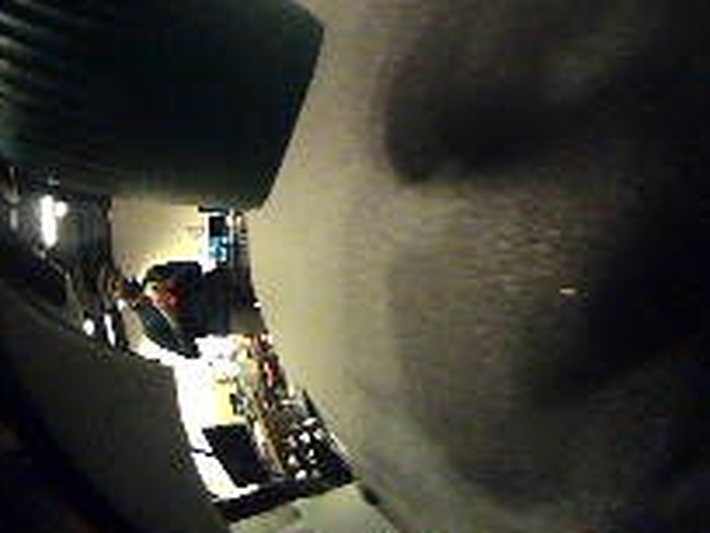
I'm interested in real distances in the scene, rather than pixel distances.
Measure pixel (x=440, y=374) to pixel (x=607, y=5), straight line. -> Around 4.3 inches.
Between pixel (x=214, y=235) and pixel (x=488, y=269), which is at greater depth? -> Pixel (x=214, y=235).
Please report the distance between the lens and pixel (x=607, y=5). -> Around 0.7 inches.
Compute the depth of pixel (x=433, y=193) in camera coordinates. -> Around 2.9 inches.
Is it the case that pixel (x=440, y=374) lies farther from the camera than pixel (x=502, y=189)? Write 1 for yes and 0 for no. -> 1
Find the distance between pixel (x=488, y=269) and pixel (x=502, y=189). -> Around 0.8 inches.
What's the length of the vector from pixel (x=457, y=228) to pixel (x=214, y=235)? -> Around 225.7 inches.
